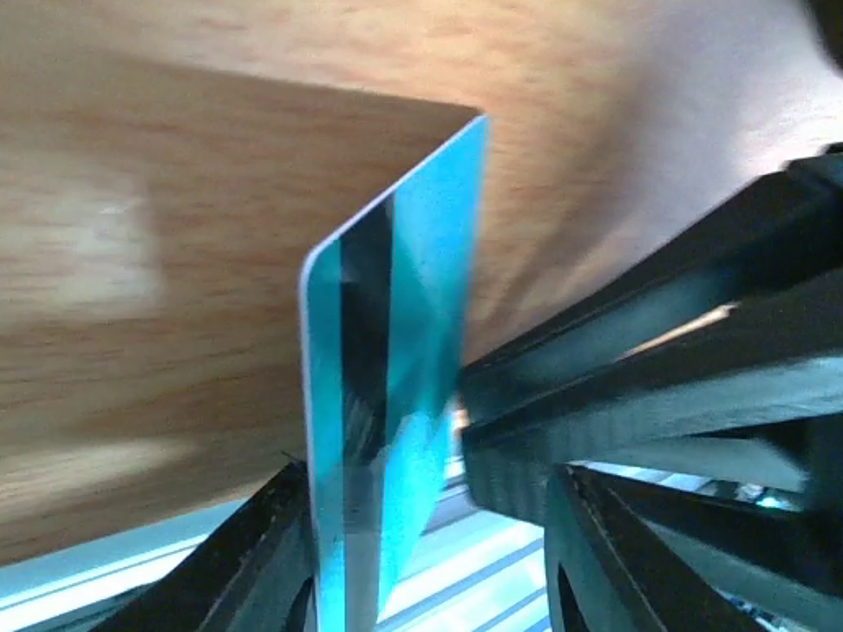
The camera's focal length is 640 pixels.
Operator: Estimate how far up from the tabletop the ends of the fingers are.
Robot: 23 mm
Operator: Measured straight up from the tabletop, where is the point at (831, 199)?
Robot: 38 mm
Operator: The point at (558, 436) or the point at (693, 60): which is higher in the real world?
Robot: the point at (558, 436)
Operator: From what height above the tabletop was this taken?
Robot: 68 mm
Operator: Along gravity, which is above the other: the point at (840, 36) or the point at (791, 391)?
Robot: the point at (791, 391)
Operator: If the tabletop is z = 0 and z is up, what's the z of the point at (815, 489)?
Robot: 58 mm
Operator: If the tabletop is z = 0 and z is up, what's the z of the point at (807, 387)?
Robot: 53 mm
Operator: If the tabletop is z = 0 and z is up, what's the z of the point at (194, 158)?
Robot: 0 mm
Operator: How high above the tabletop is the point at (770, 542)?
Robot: 57 mm
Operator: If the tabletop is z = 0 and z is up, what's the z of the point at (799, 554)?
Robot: 61 mm
